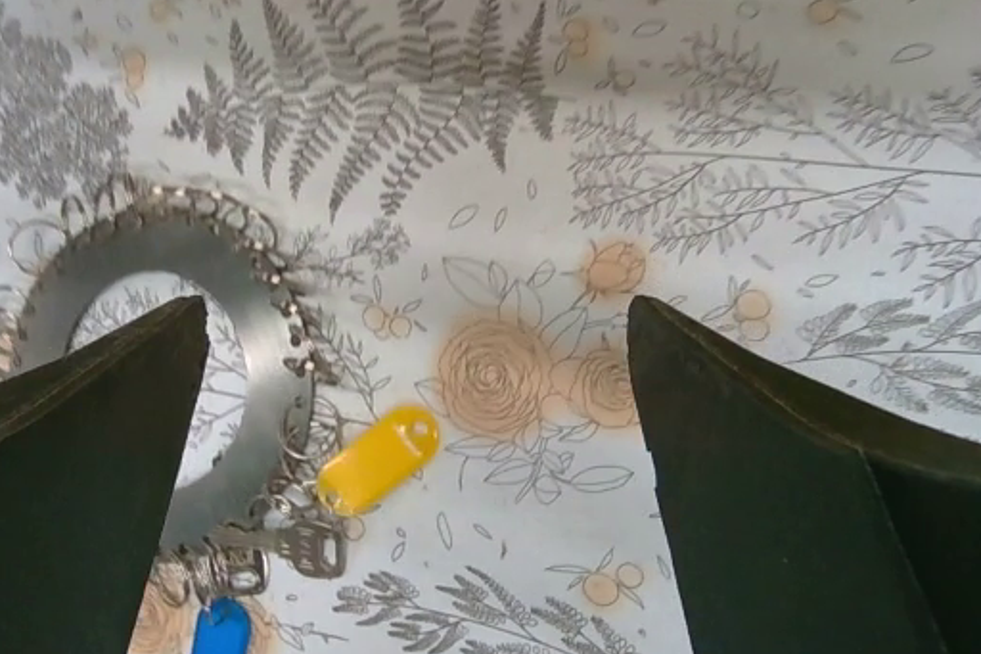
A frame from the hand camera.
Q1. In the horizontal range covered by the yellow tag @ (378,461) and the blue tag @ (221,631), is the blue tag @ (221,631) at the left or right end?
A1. left

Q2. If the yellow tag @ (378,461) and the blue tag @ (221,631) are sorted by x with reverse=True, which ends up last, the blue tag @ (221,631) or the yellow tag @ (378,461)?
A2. the blue tag

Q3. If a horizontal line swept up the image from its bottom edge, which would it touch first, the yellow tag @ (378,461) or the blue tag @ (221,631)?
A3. the blue tag

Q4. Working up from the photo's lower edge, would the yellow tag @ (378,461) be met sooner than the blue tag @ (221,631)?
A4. no

